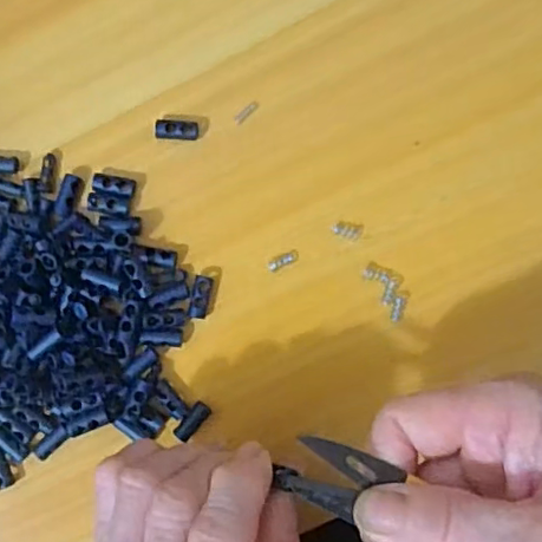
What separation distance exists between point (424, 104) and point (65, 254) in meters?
0.164

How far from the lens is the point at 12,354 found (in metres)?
0.279

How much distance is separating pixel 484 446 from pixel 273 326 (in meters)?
0.104

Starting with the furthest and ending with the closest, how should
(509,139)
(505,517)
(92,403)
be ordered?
(509,139) → (92,403) → (505,517)

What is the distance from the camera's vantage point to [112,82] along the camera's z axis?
0.301 metres

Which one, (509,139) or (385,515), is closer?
(385,515)

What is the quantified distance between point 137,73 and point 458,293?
0.166 m

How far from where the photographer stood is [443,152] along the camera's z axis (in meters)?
0.306

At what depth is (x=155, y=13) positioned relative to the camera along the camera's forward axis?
0.303 metres

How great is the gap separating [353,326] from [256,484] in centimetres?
10.0

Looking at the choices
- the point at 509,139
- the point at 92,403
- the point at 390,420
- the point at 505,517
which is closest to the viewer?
the point at 505,517

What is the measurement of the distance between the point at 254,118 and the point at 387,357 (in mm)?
116

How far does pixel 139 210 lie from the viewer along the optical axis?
0.296 meters

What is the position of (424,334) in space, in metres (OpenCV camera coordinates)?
(0.063, 0.027, 0.301)

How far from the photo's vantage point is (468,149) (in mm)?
307

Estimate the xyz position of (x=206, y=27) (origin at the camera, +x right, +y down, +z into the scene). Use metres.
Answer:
(-0.029, -0.104, 0.302)

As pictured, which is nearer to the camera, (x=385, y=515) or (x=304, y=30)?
(x=385, y=515)

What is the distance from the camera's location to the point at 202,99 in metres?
0.302

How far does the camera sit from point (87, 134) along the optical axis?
0.299 m

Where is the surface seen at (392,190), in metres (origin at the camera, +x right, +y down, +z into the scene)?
(0.050, -0.033, 0.303)

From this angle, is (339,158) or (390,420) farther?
(339,158)

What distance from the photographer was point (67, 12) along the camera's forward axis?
11.86 inches

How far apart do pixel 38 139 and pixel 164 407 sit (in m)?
0.130
